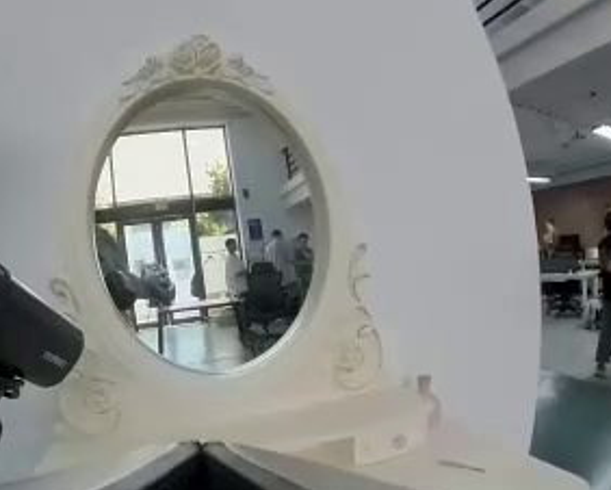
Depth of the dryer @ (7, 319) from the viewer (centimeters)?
15.6 cm

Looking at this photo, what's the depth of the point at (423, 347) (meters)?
0.763 m

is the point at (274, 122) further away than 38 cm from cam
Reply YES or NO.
YES

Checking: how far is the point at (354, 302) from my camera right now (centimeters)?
69.9 cm

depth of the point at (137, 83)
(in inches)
21.4 in

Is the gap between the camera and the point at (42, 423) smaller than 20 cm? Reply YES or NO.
NO

